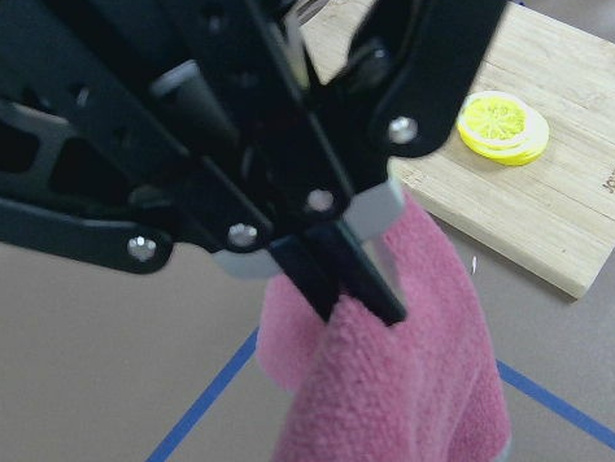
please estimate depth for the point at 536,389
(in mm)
406 millimeters.
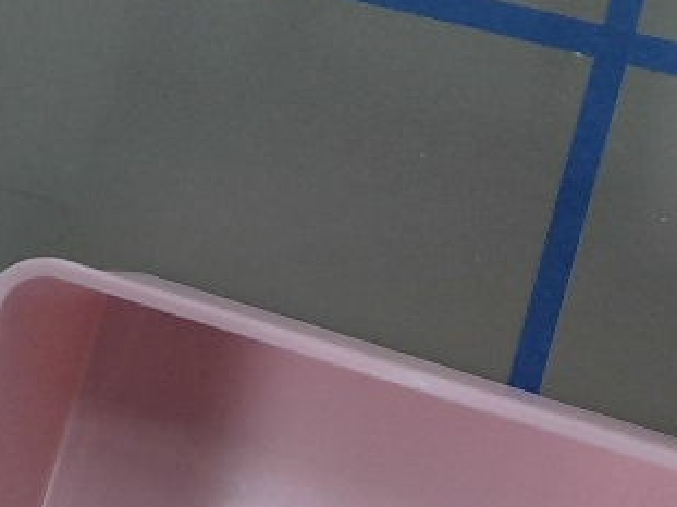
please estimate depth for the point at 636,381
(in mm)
326 millimeters.
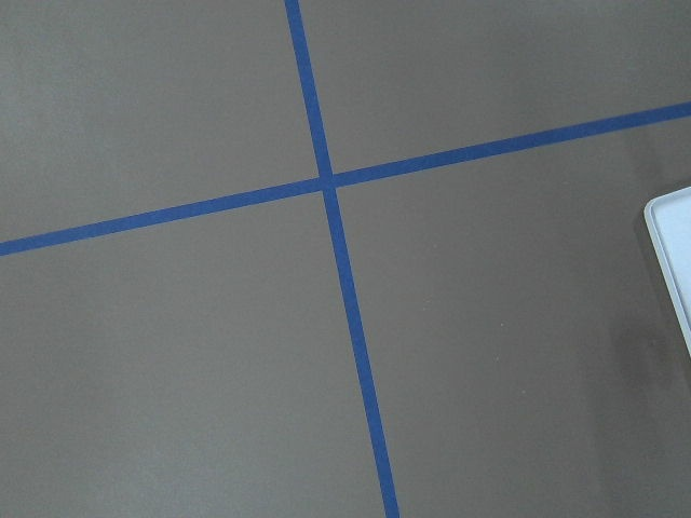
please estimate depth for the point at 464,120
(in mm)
361 millimeters.
